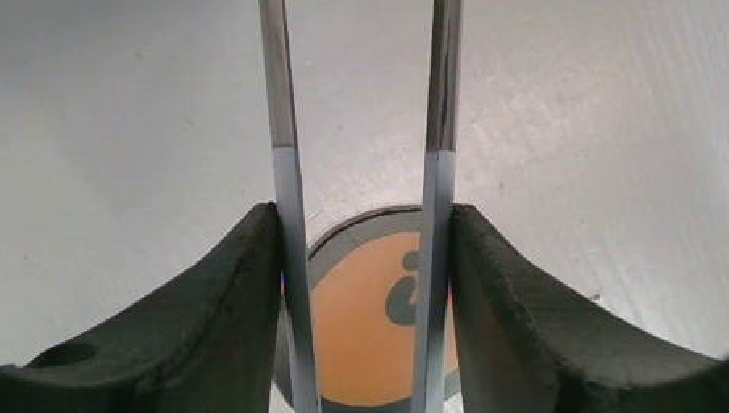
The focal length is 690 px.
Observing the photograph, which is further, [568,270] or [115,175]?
[568,270]

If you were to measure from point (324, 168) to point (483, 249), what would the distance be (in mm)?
115

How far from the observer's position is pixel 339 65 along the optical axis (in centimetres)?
21.1

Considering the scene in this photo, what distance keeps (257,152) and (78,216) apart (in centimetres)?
5.7

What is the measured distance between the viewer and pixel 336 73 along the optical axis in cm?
21.2

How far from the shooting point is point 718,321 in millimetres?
289

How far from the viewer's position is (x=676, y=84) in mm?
241

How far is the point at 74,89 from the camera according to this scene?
197mm

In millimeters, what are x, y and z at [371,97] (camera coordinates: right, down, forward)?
(2, -35, 218)

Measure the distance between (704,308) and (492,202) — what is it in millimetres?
111

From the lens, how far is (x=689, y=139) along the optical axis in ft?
0.824

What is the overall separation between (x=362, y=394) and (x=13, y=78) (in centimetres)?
15.8

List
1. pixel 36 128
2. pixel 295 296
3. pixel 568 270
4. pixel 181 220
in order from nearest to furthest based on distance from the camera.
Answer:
pixel 295 296
pixel 36 128
pixel 181 220
pixel 568 270

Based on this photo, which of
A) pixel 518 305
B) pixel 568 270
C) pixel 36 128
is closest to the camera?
pixel 518 305

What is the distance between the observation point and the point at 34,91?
19.5 cm

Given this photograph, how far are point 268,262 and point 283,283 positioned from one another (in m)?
0.015

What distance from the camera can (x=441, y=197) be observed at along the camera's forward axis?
0.462 feet

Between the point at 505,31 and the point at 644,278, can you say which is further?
the point at 644,278

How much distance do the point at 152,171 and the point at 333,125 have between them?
0.187ft

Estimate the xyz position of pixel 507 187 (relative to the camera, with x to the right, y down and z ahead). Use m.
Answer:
(0.050, -0.007, 0.242)

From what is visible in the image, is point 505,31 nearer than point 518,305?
No

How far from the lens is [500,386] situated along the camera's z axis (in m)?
0.085

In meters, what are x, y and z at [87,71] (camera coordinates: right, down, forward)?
(-0.079, -0.039, 0.196)
